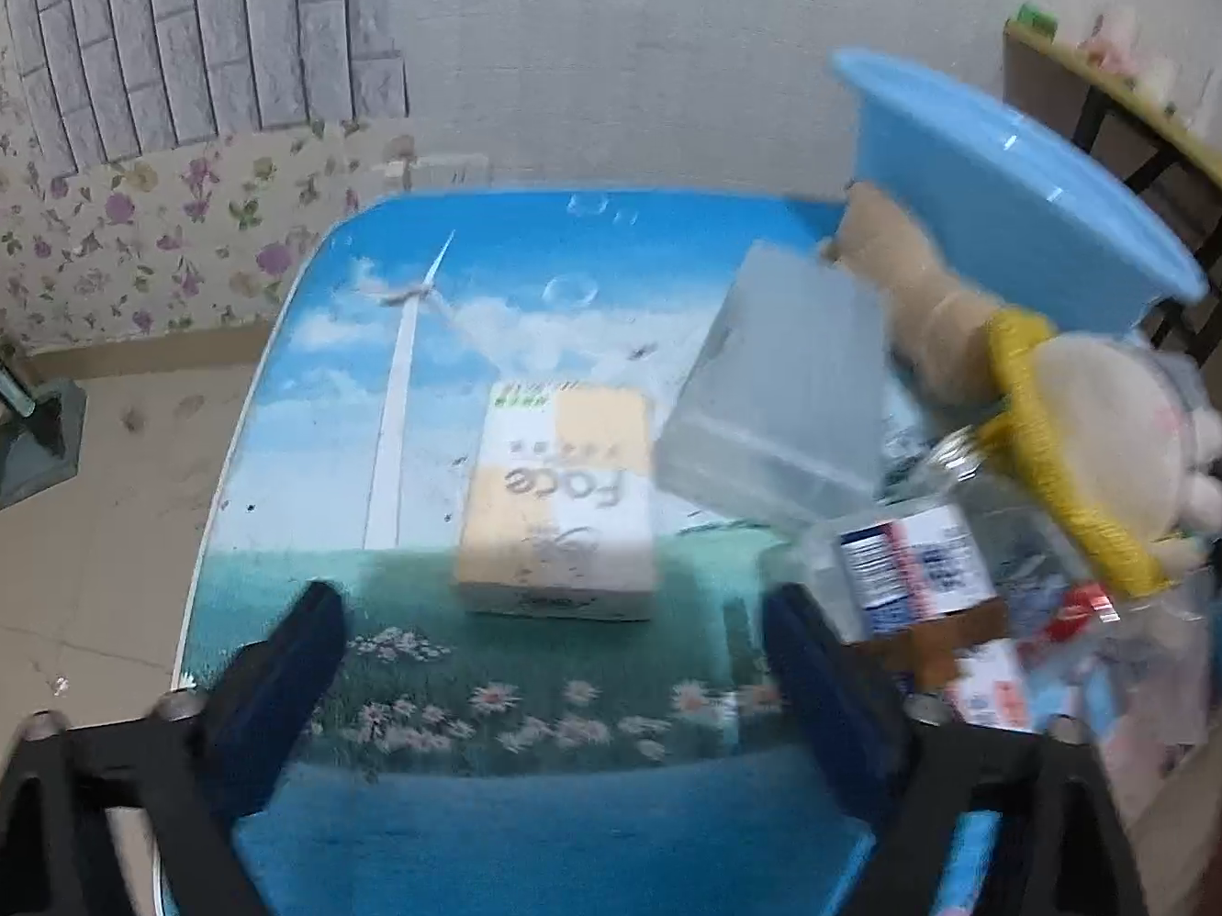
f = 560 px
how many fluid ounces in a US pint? A US pint is 16 US fluid ounces.
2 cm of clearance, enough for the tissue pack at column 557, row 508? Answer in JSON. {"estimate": false}
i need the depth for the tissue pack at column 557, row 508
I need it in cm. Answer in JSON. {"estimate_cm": 13.1}
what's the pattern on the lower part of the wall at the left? purple flowers and green leaves
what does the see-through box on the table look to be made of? It looks like translucent plastic.
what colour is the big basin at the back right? The basin is light blue.
